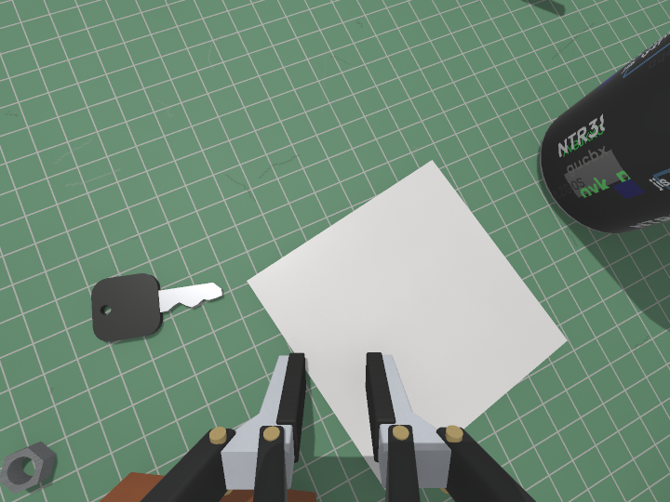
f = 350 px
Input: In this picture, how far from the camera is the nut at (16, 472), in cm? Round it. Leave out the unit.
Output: 13
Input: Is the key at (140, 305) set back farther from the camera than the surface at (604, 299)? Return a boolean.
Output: false
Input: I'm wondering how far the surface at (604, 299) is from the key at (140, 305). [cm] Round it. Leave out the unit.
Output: 20
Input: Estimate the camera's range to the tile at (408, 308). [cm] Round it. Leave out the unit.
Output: 15
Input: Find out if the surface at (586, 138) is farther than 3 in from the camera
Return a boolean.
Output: true
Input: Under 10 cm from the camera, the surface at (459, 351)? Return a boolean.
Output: false
